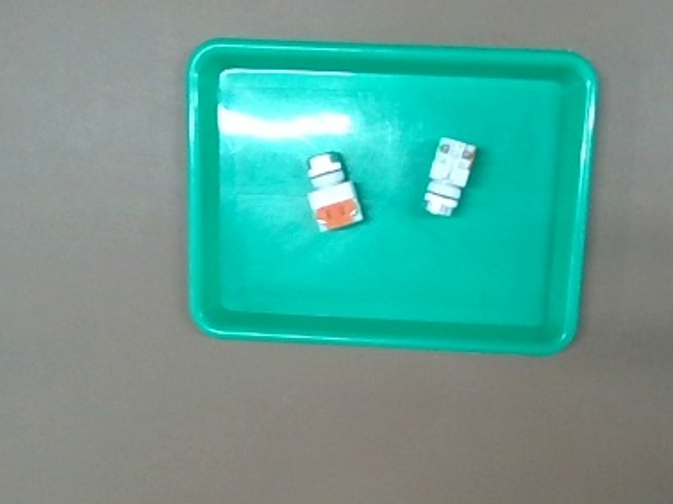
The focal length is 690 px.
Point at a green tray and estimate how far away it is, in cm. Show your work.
Position in the image: (486, 277)
Opposite edges: (187, 189), (585, 203)
Size in pixels = sqrt((585 - 187)**2 + (203 - 189)**2) = 398 px
Physical size ~ 33.6 cm
Depth = focal length * physical size / size in pixels = 690 * 33.6 / 398 = 58.3 cm
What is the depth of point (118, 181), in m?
0.609
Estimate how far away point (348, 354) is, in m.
0.632
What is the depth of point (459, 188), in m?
0.577
